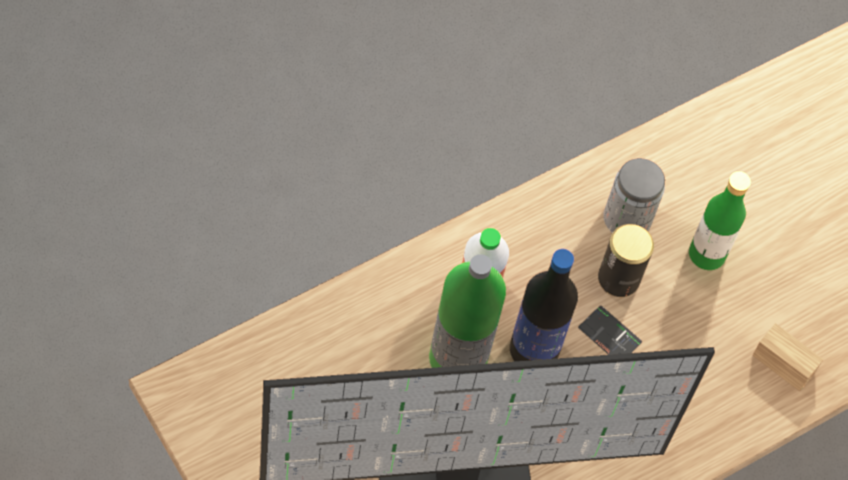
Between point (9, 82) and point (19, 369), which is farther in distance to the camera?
point (9, 82)

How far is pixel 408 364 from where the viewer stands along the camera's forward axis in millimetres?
3125

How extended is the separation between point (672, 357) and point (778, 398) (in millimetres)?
538

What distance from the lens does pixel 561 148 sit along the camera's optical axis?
4.253 meters

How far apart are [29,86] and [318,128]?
22.98 inches

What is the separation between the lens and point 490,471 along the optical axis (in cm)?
304.7

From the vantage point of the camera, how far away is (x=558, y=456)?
115.49 inches

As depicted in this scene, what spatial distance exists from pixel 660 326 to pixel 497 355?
0.839 ft

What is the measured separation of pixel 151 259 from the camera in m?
4.062

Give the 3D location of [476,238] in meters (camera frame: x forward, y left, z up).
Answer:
(3.086, -0.077, 0.002)

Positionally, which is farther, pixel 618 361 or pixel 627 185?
pixel 627 185

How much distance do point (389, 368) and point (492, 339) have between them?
18.4cm

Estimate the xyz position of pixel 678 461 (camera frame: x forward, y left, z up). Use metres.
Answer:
(3.090, -0.373, -0.325)

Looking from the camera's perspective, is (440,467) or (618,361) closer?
(618,361)

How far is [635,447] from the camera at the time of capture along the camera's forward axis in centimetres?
293.7

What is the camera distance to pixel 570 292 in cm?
295.8

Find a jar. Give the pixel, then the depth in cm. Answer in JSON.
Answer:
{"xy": [635, 195], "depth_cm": 313.8}

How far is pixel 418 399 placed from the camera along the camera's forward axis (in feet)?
8.822
